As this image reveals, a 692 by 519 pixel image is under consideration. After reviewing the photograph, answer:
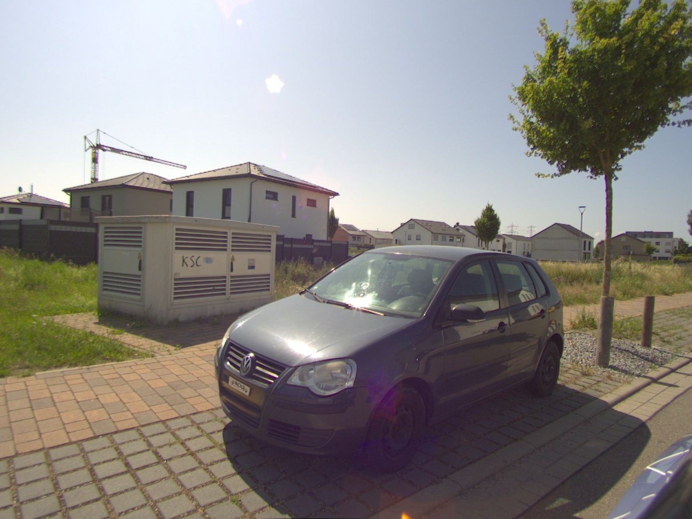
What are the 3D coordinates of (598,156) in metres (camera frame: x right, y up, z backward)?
(3.98, 1.57, -7.10)

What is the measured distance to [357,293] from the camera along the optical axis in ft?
15.3

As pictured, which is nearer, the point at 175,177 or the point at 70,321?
the point at 70,321

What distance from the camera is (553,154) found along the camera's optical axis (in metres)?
7.20

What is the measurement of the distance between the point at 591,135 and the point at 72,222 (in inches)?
710

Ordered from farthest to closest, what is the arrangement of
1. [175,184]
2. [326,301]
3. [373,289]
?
1. [175,184]
2. [373,289]
3. [326,301]

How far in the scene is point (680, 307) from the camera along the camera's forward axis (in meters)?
13.4

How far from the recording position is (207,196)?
3269cm

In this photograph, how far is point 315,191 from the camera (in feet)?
123

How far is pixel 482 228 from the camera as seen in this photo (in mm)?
41103

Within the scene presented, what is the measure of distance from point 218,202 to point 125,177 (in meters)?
15.8

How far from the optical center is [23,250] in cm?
1697

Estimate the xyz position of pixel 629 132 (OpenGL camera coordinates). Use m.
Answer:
(4.45, 1.92, -7.08)

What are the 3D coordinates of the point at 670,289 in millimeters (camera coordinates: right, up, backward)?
(13492, -1218, -18987)

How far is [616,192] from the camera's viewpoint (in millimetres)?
6904

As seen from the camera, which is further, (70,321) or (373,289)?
(70,321)

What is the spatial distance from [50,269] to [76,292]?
14.2ft

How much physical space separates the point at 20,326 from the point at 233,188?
26612mm

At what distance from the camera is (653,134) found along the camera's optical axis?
699cm

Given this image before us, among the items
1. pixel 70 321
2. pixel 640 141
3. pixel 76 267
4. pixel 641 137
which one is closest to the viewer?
pixel 70 321

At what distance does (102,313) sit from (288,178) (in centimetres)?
2812

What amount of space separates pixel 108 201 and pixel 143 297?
42.8m
